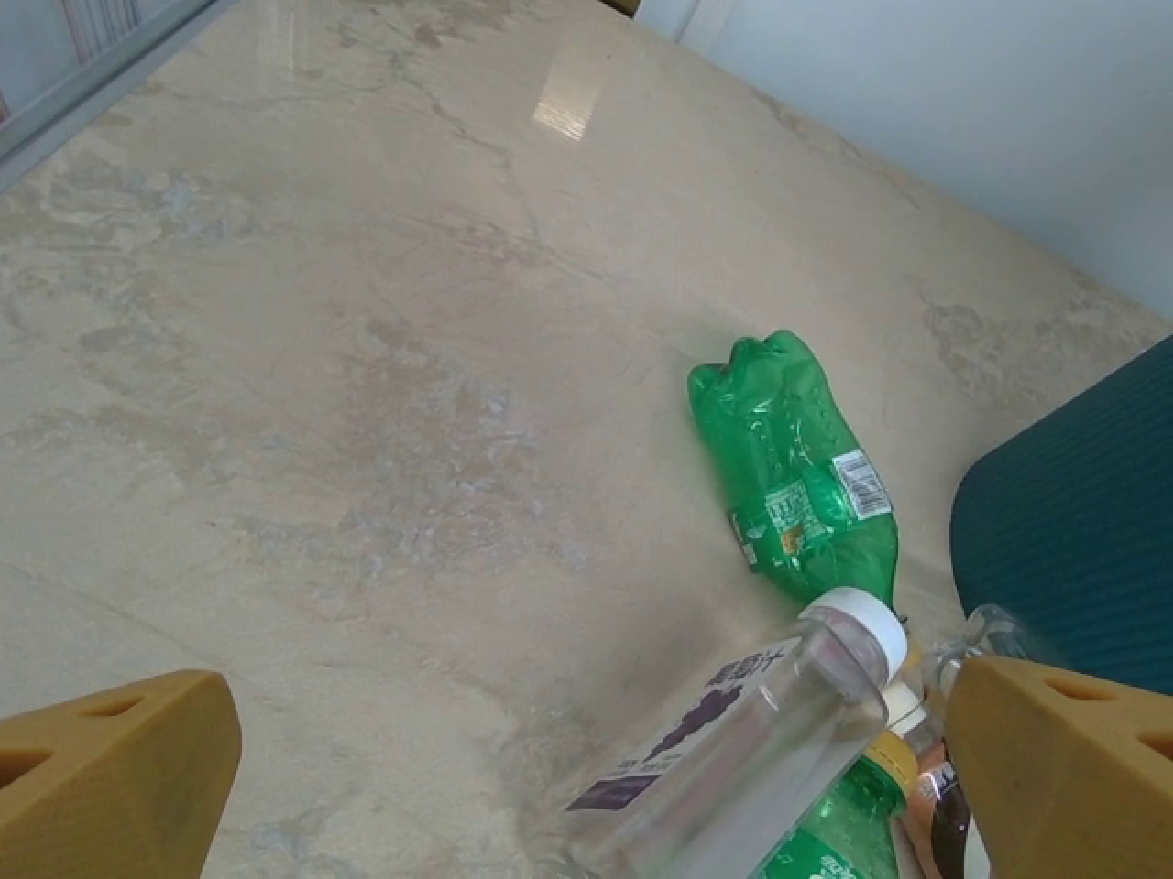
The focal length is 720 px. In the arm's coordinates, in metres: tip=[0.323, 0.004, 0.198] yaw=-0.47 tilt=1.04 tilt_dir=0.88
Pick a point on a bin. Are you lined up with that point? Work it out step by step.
Bin: at (1082, 513)
Spot straight below the gripper: (394, 797)
Gap right in the image ≈ 0.269 m
Gap up in the image ≈ 0.113 m
Image right, in the arm's axes = (cos(yaw), sin(yaw)) = (cos(-0.47), sin(-0.47)) = (0.892, -0.453)
Image up, in the arm's axes = (-sin(yaw), cos(yaw)) = (0.453, 0.892)
Move = gap right × image right + gap up × image up = 0.269 × (0.892, -0.453) + 0.113 × (0.453, 0.892) = (0.291, -0.021) m
Target = tip + move = (0.323, 0.004) + (0.291, -0.021) = (0.614, -0.017) m
Distance to move = √(0.291² + (-0.021)²) = 0.292 m
Lined up (within 0.02 m)? 0.292 ≥ 0.02, so no
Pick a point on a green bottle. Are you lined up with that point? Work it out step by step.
Green bottle: at (801, 467)
Spot straight below the gripper: (394, 797)
Gap right in the image ≈ 0.156 m
Gap up in the image ≈ 0.134 m
Image right, in the arm's axes = (cos(yaw), sin(yaw)) = (cos(-0.47), sin(-0.47)) = (0.892, -0.453)
Image up, in the arm's axes = (-sin(yaw), cos(yaw)) = (0.453, 0.892)
Move = gap right × image right + gap up × image up = 0.156 × (0.892, -0.453) + 0.134 × (0.453, 0.892) = (0.200, 0.049) m
Target = tip + move = (0.323, 0.004) + (0.200, 0.049) = (0.523, 0.053) m
Distance to move = √(0.200² + 0.049²) = 0.206 m
Lined up (within 0.02 m)? 0.206 ≥ 0.02, so no
